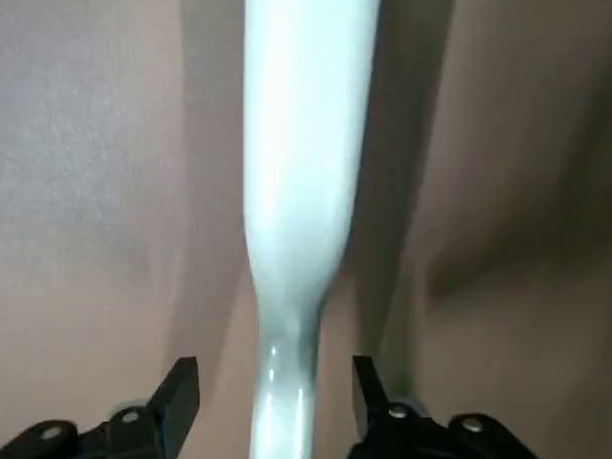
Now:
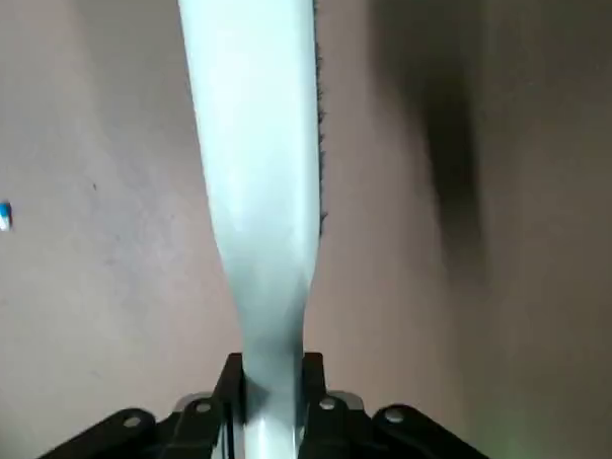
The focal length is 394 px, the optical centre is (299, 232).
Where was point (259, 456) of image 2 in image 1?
moved
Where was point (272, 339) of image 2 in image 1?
moved
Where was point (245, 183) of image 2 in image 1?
moved
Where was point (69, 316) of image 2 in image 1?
out of view
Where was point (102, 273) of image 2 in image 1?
out of view
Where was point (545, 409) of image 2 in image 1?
[523, 423]
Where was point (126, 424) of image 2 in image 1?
on the gripper
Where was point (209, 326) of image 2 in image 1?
[49, 91]
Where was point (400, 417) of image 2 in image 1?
on the gripper
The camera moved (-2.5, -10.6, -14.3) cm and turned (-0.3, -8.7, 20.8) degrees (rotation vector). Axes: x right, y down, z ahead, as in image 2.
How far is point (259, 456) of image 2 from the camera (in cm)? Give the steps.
Match in image 1: it moved, so can't triangulate
Depth by eye ≈ 13.6 cm
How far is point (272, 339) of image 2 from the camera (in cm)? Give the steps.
Match in image 1: it moved, so can't triangulate
Depth by eye ≈ 12.0 cm
